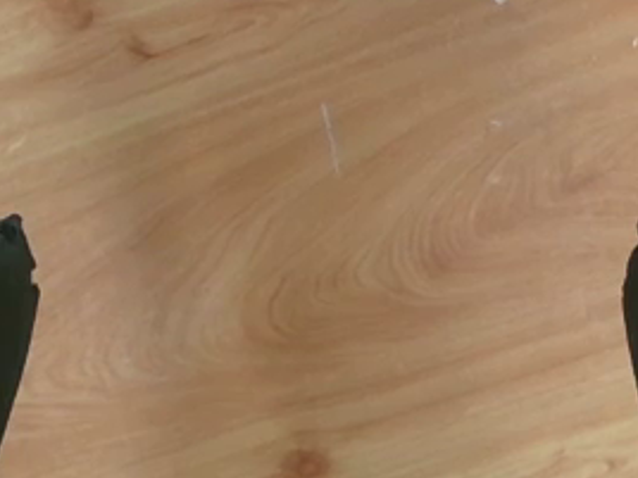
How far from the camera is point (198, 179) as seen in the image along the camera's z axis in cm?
32.5

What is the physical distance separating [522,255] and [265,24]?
111mm

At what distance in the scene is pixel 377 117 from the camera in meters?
0.33

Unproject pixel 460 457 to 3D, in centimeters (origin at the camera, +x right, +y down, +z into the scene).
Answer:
(4.6, 7.0, 34.0)

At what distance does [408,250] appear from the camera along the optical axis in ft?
1.09

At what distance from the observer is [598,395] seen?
341 mm

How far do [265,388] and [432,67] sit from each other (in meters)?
0.12

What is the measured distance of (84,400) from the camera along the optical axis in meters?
0.33

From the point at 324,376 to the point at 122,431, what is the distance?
65mm

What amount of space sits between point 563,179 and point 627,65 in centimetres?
4.3

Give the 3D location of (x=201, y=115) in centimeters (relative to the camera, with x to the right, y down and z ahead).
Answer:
(-3.7, -3.9, 32.3)

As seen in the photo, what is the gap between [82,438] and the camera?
0.33m

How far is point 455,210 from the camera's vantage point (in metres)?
0.33

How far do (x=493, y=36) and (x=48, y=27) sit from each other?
141 mm

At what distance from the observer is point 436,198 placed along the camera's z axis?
331 mm

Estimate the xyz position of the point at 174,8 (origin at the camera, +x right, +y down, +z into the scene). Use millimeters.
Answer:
(-45, -73, 319)

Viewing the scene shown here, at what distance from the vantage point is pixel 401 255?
332mm

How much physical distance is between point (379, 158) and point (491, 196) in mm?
39
